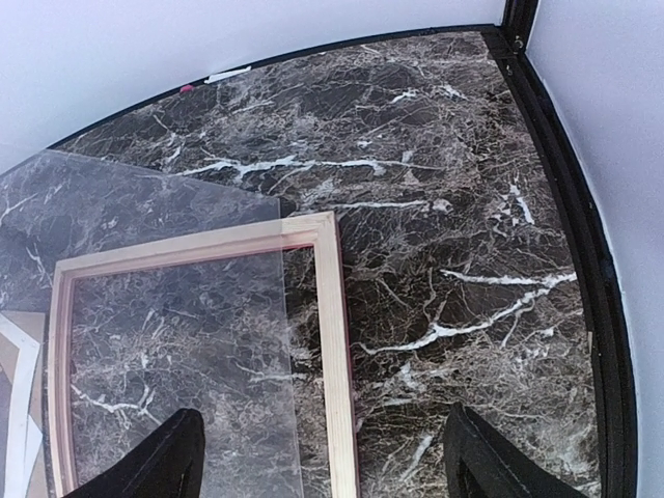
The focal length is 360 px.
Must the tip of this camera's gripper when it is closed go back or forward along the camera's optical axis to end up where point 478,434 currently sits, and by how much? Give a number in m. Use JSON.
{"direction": "back", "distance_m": 0.019}

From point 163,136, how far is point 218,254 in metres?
0.184

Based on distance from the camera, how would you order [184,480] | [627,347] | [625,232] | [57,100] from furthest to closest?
1. [57,100]
2. [625,232]
3. [627,347]
4. [184,480]

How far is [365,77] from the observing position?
34.1cm

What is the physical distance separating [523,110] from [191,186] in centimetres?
34.5

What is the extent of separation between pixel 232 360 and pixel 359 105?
265mm

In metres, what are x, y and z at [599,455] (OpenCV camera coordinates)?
(0.220, 0.164, 0.189)

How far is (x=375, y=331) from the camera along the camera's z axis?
264mm

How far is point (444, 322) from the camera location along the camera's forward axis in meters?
0.254

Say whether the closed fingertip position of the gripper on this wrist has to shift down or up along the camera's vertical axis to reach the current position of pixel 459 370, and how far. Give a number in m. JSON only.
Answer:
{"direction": "down", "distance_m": 0.038}

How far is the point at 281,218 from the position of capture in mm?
312

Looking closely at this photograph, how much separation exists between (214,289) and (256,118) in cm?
18.2

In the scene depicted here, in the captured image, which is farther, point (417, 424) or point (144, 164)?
point (144, 164)

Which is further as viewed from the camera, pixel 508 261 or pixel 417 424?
pixel 508 261

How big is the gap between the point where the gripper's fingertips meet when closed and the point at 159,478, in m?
0.048

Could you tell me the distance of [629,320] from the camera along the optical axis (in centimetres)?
23.5

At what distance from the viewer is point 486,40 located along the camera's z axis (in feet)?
1.118

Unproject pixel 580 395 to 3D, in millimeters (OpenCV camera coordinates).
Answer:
(200, 114, 210)

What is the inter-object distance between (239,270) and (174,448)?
234 millimetres

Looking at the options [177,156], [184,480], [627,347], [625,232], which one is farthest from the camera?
[177,156]

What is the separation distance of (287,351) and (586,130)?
362 mm

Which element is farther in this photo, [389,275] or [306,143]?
[306,143]

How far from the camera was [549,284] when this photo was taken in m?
0.242

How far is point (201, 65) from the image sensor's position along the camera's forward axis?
40.3 cm

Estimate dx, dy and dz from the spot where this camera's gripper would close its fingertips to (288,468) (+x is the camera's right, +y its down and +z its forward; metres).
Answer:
(-0.027, 0.120, 0.149)

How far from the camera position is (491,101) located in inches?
11.90

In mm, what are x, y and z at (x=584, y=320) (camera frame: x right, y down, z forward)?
(209, 56, 227)
